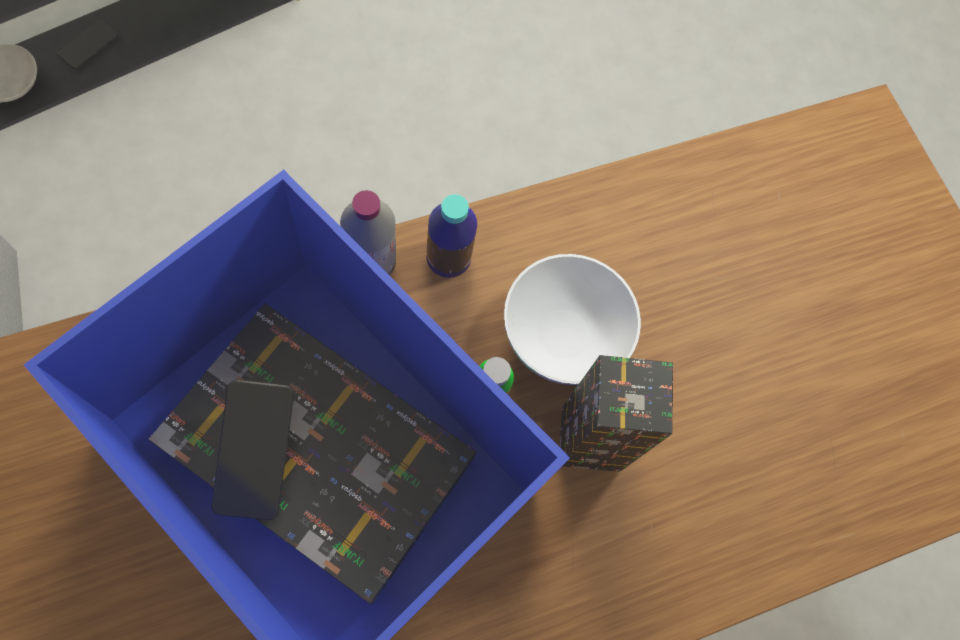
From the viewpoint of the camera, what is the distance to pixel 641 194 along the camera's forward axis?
1.137 metres

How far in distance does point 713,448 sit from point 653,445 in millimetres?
197

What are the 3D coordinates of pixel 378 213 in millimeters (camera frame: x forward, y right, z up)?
(935, -111, 116)

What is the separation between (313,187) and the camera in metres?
2.063

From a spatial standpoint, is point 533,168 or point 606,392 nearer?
point 606,392

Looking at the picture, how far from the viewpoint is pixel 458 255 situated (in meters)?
1.012

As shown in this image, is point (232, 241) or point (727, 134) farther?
point (727, 134)

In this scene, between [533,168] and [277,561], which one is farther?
[533,168]

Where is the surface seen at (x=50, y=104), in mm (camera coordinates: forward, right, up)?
(2064, -1032, 518)

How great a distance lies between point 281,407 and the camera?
893mm

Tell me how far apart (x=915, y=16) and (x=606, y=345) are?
1934 mm

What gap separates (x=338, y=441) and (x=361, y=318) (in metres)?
0.161

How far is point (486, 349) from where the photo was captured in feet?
3.432

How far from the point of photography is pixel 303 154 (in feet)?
6.861

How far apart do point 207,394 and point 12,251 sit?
1.251 meters

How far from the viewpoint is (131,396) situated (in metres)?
0.967

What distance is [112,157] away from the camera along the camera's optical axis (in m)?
2.045
